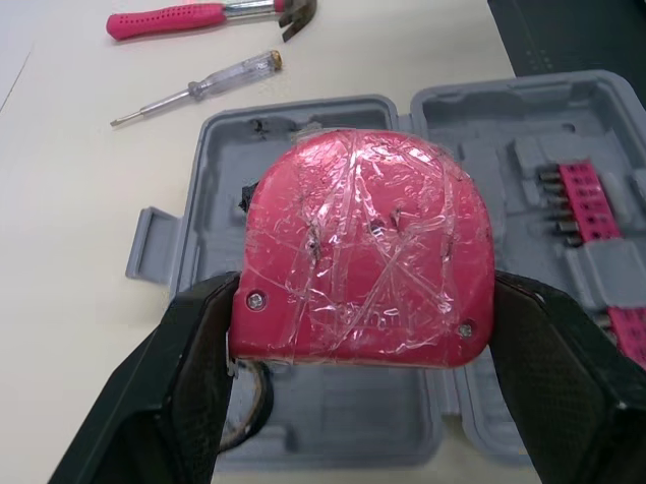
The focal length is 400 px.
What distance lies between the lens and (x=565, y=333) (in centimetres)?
6.6

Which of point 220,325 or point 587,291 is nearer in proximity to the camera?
point 220,325

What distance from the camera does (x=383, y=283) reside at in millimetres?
88

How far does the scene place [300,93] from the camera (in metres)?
0.284

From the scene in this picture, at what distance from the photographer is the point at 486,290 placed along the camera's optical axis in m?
0.088

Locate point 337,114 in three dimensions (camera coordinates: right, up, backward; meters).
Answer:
(0.009, 0.077, -0.244)

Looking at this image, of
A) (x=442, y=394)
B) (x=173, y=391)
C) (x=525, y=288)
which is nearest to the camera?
(x=173, y=391)

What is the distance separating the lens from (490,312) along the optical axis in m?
0.088

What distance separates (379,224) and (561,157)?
0.540 ft

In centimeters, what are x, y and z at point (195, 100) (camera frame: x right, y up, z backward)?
(-9.5, 10.6, -30.1)

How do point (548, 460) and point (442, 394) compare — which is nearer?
point (548, 460)

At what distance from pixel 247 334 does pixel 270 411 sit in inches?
4.11

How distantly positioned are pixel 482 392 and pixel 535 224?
0.293 ft

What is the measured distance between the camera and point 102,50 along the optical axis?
0.361m

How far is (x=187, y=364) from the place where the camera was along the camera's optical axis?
0.065 meters

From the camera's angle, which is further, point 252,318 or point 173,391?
point 252,318

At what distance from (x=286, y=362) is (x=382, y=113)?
188 mm

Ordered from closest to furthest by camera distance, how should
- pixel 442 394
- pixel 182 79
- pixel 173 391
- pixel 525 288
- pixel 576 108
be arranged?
pixel 173 391 → pixel 525 288 → pixel 442 394 → pixel 576 108 → pixel 182 79

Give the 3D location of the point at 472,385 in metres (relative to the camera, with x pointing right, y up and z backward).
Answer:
(0.060, -0.058, -0.159)

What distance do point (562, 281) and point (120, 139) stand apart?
0.976 feet

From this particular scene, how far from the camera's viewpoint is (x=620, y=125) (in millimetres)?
214

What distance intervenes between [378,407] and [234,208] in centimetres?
13.1

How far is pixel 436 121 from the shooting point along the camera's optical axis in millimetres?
237
